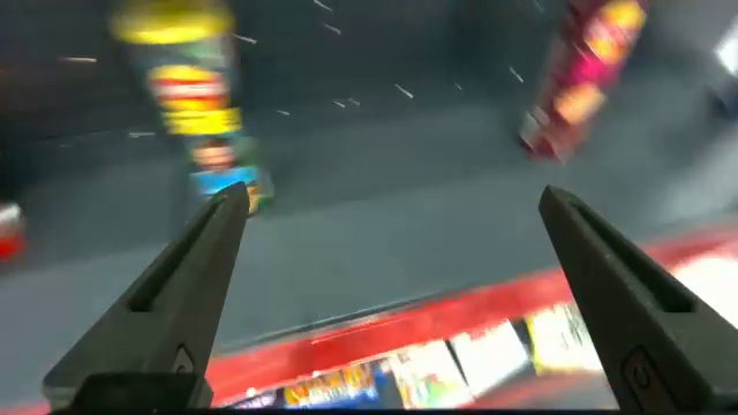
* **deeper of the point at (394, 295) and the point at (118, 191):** the point at (118, 191)
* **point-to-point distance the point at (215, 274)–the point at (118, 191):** 42.2 centimeters
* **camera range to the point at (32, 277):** 36.0 centimeters
